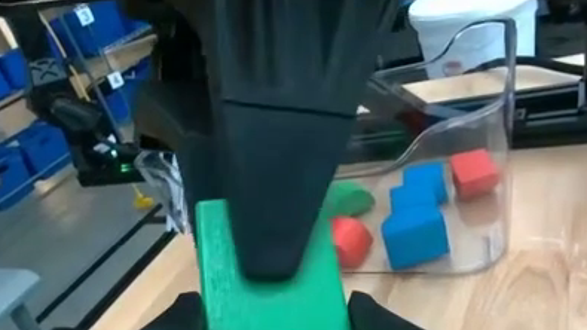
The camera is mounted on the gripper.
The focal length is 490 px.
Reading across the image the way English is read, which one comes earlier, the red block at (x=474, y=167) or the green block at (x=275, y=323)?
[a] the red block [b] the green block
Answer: b
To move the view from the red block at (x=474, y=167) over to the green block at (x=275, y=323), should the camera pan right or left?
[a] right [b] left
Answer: b
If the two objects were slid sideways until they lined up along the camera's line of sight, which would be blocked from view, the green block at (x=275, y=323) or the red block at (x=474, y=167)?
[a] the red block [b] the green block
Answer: a
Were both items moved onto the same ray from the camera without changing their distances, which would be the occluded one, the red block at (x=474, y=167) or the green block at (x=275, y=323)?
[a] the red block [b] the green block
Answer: a
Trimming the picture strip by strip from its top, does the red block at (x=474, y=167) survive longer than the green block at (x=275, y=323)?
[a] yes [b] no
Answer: b
